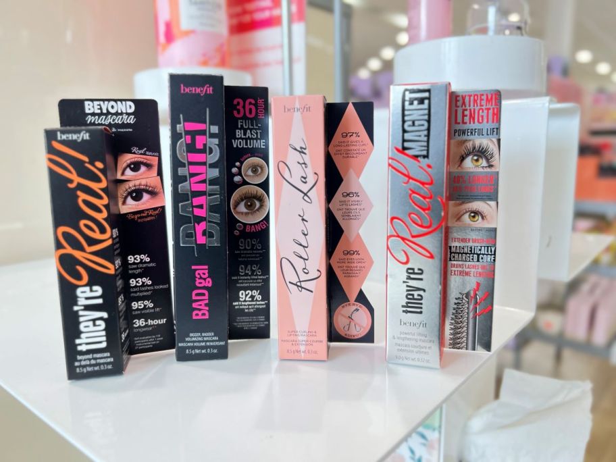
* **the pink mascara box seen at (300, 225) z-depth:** 33.1 cm
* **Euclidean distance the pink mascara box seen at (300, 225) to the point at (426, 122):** 8.3 cm
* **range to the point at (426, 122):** 30.9 cm
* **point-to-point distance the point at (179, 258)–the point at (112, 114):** 8.2 cm
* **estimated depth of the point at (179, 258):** 32.8 cm
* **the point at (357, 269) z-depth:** 35.2 cm
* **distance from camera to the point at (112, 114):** 32.4 cm
